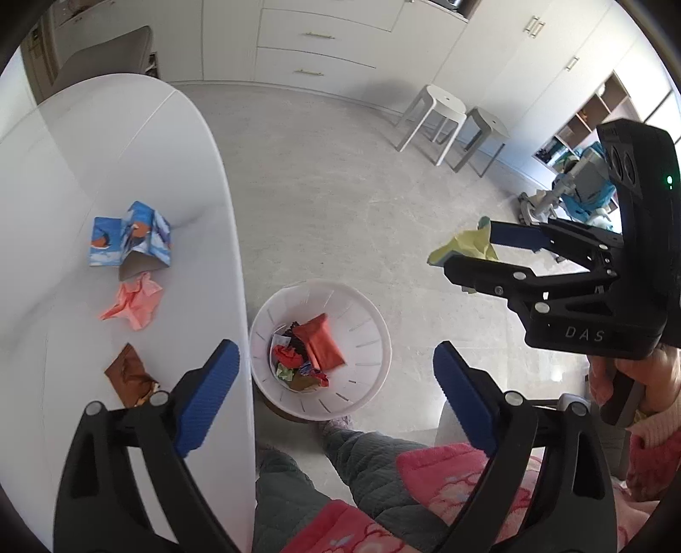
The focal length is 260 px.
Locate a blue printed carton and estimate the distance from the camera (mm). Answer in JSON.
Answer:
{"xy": [132, 238], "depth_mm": 155}

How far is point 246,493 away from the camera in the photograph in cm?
14.0

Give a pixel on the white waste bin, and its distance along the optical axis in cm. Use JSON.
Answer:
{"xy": [375, 323], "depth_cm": 45.6}

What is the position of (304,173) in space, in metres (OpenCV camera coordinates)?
(-0.144, -0.507, 1.159)

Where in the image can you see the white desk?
(85, 170)

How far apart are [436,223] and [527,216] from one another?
906 mm

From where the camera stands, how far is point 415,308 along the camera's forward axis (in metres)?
1.038

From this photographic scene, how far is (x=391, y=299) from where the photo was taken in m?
1.026

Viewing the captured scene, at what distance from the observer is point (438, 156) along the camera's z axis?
1.409 metres

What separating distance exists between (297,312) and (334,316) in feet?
0.265

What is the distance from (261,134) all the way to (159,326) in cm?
134.8

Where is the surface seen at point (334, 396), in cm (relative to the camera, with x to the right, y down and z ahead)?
(0.0, 21.4, 45.1)

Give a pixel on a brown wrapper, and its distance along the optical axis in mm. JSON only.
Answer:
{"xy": [130, 374], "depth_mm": 143}

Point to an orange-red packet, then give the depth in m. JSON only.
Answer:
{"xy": [319, 345], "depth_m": 0.537}

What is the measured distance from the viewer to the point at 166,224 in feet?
0.633

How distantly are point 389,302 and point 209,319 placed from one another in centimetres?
89.8

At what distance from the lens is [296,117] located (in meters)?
1.321

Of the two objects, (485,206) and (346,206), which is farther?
(485,206)

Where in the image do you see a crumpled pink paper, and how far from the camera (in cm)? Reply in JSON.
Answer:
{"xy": [134, 304], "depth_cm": 16.2}

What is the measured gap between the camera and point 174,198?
205 millimetres

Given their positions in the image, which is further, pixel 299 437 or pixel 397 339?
pixel 397 339

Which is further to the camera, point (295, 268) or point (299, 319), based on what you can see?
point (295, 268)

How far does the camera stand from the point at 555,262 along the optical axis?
5.227 ft
